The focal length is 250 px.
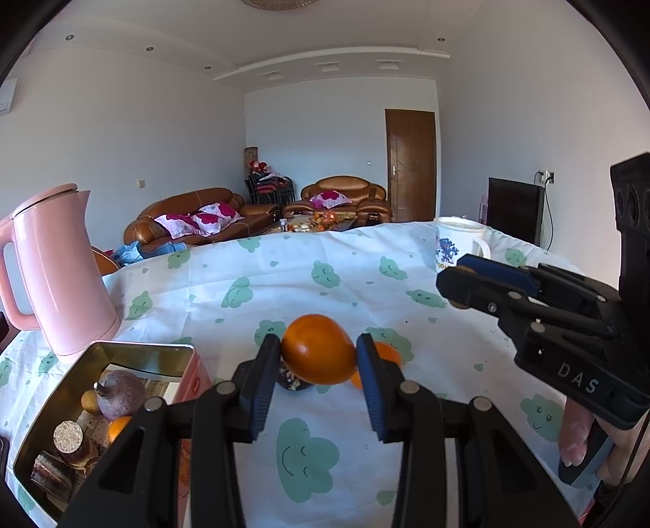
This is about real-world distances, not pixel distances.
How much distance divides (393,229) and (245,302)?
1.058ft

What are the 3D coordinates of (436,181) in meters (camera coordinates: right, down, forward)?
(2.087, -1.697, 3.777)

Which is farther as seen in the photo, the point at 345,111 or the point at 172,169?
the point at 345,111

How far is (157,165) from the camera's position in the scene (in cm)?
233.9

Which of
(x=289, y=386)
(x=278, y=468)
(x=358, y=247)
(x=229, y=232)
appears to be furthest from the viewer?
(x=229, y=232)

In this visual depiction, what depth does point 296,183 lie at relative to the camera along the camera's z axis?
4296mm

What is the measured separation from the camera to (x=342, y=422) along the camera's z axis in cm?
17.0

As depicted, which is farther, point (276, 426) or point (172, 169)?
point (172, 169)

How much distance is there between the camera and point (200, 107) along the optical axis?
9.159 ft

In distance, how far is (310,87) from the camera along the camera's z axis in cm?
351.2

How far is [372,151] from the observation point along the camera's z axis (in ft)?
12.476

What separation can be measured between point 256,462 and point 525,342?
0.177 metres

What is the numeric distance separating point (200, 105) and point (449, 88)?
3.746 metres

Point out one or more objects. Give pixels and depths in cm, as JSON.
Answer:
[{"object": "open tin", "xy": [133, 353], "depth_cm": 19.4}, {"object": "orange fruit", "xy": [318, 349], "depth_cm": 11.0}]

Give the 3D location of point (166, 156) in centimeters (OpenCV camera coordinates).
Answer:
(-192.2, -153.2, 244.5)

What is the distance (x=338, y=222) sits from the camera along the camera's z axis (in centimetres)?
229.0

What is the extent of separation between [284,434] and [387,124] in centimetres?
454.4

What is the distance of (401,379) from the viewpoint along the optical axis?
84 millimetres
